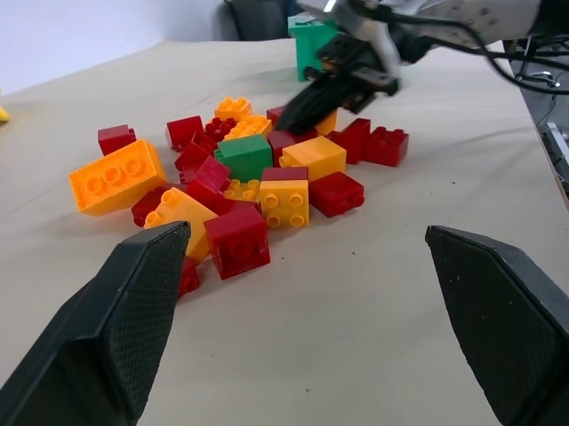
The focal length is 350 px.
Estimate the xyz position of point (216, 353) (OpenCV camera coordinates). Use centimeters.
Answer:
(-3.1, 6.5, 16.2)

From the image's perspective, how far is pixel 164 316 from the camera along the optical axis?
8.2 cm

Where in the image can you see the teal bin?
(313,44)

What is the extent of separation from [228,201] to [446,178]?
0.556 feet

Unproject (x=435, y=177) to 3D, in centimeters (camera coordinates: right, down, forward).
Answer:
(11.9, -3.0, 27.7)

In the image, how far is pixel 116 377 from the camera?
60mm

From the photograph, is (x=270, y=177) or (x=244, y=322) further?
(x=270, y=177)

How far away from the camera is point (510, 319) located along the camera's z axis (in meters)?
0.067

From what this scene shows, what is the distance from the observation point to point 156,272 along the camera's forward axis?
0.076 metres

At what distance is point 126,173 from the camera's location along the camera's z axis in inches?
9.86

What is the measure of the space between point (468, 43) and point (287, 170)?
201 millimetres

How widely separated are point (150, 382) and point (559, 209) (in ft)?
0.882

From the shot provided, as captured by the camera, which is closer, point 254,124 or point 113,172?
point 113,172

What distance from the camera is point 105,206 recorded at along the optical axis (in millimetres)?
254

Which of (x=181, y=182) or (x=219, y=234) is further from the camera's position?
(x=181, y=182)

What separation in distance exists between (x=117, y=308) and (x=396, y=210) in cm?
21.4

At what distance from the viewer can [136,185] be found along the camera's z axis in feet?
0.818

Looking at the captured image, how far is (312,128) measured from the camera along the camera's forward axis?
0.309 metres
